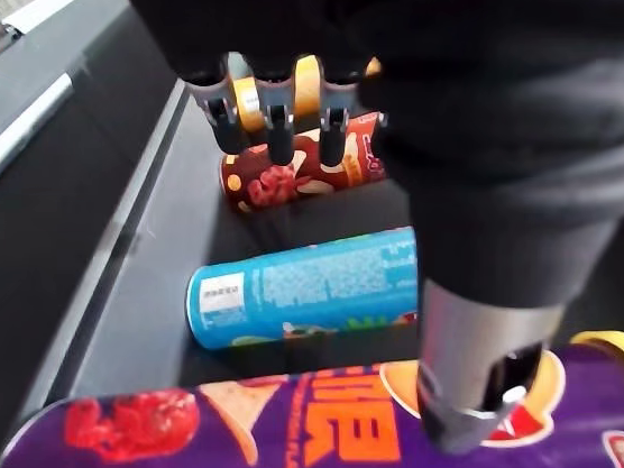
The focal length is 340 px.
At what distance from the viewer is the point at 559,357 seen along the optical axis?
107 mm

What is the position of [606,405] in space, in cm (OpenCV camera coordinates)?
(7.6, 4.4, 8.6)

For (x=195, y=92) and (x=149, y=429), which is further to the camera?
(x=195, y=92)

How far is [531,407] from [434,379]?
0.043 meters

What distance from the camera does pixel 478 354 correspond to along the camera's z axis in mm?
65

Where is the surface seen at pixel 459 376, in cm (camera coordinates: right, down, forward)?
(3.1, 2.9, 6.9)

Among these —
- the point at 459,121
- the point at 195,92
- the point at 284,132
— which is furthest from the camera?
the point at 284,132

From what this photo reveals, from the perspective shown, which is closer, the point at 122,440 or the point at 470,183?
the point at 470,183

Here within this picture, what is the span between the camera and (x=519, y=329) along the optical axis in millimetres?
60

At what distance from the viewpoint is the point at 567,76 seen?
0.136 feet

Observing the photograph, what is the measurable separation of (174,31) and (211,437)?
0.105m

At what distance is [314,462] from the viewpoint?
0.286 ft

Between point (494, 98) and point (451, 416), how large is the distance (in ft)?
0.224

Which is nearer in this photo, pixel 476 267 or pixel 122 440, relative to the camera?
pixel 476 267

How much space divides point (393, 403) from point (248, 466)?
0.143ft

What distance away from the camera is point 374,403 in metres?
0.100

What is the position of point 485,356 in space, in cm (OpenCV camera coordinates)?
(3.3, 2.3, 6.4)

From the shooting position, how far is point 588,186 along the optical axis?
4.7cm

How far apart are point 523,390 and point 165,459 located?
9.2cm

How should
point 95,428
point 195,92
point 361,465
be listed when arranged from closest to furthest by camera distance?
point 361,465 < point 95,428 < point 195,92

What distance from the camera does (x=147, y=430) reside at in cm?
10.1

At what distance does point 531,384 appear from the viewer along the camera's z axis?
0.231 ft

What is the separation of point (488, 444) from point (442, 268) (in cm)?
6.4
